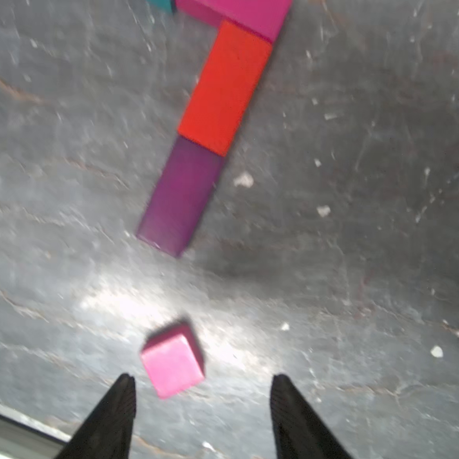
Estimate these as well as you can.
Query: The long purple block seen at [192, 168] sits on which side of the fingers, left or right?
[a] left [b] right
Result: a
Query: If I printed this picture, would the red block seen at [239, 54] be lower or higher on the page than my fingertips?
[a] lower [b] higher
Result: b
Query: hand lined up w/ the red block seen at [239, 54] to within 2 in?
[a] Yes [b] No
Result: b
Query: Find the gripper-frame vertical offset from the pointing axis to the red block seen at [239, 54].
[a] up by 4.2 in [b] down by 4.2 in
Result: a
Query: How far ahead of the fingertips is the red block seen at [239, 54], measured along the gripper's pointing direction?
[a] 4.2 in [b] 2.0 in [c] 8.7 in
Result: a
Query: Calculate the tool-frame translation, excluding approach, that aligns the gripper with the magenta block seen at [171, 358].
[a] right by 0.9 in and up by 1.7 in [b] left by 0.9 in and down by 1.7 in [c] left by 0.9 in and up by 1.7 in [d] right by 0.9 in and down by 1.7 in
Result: b
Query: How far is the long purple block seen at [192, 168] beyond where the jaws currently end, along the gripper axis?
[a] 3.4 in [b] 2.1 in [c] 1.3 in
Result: a
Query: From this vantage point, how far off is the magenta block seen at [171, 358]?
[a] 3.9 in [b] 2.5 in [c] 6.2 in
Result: c
